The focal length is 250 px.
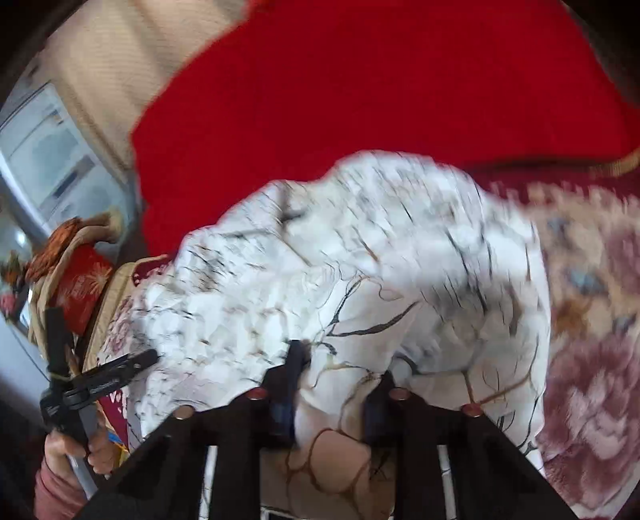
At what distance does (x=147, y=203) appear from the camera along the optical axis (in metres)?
0.600

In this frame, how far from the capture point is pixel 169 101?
44.4cm

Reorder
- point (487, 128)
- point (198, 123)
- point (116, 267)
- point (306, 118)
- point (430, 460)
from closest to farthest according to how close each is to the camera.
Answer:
point (430, 460) → point (487, 128) → point (306, 118) → point (198, 123) → point (116, 267)

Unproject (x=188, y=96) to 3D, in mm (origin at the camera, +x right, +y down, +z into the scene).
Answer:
(-340, -459, 422)

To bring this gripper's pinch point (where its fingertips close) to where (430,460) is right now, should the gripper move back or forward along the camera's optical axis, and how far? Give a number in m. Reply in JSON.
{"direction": "back", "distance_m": 0.084}

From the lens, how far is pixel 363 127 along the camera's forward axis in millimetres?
324

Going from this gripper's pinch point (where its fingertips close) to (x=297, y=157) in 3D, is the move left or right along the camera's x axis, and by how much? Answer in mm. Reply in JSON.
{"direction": "left", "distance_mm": 45}

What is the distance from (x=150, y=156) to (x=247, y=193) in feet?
1.459

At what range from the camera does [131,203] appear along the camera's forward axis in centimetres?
79.8

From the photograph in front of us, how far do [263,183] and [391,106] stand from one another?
26.1 centimetres

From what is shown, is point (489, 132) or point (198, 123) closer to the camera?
point (489, 132)

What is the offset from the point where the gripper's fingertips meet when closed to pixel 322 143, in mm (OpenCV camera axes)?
(-3, -256, 228)

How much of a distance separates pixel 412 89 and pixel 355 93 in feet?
0.301

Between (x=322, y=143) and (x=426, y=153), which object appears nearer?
(x=426, y=153)

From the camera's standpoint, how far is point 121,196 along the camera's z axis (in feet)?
2.777

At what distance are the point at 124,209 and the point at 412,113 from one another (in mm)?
1136

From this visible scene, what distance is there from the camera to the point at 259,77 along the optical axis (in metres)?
0.358

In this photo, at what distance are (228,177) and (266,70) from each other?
0.792ft

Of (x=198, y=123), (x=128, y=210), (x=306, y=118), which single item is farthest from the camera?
(x=128, y=210)

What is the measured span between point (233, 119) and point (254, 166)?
13.2cm

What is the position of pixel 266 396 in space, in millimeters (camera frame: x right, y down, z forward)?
(-20, 41, 78)

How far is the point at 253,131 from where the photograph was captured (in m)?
0.399

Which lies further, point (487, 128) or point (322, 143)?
point (322, 143)

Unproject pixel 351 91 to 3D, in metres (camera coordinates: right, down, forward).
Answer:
(0.045, -0.302, 0.311)

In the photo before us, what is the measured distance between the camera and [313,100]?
0.340 meters

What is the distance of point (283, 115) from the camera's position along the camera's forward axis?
1.207ft

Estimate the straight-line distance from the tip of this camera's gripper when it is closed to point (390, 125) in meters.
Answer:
0.334
